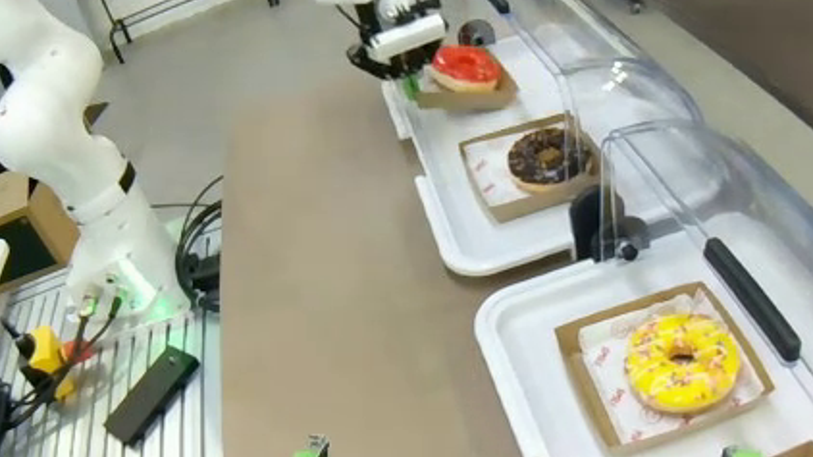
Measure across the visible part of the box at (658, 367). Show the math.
Real span ≈ 14.8 cm
Edges: (578, 396), (745, 337)
Apparent span = √((745 − 578)² + (396 − 337)²) = 177 px
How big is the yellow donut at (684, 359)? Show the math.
Real span ≈ 9.3 cm
Edges: (625, 364), (738, 364)
Apparent span = 738 − 625 = 113 px
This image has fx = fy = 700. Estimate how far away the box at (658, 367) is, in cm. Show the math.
Distance = focal length × real span / apparent span = 700 × 14.8 / 177 = 58.5 cm
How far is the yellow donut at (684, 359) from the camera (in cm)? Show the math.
Distance = focal length × real span / apparent span = 700 × 9.3 / 113 = 57.6 cm
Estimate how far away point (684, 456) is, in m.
0.515
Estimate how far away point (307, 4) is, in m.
3.589
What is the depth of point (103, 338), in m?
0.923
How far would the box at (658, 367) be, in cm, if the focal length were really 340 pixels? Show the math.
Distance = focal length × real span / apparent span = 340 × 14.8 / 177 = 28.4 cm
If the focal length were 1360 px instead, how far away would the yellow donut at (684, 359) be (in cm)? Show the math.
Distance = focal length × real span / apparent span = 1360 × 9.3 / 113 = 111.9 cm
